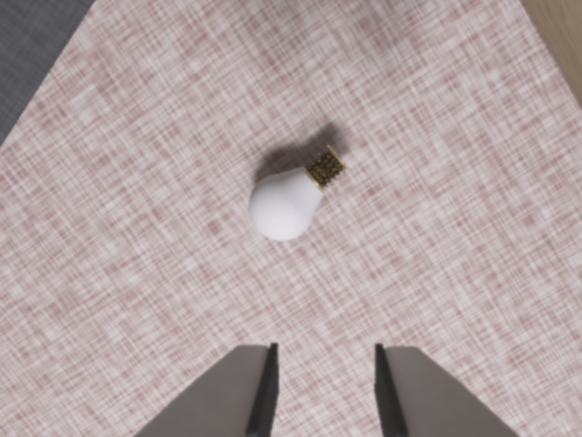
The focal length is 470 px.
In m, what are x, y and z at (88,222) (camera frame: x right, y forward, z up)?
(-0.108, 0.256, -0.002)

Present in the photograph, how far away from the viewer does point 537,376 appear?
0.816 feet

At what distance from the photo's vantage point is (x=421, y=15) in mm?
229

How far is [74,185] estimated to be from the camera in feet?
0.83

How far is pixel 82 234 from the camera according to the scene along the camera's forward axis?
0.843ft

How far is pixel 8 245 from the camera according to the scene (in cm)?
26.1

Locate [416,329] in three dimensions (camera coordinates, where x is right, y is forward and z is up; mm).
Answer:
(68, 250, -60)

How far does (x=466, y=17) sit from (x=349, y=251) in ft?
0.42

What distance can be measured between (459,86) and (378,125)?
0.143 feet

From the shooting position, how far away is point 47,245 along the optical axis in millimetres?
259

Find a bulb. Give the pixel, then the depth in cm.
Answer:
(292, 197), 21.5 cm

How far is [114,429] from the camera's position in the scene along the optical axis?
27.2 cm

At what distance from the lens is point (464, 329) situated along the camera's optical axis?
0.25m
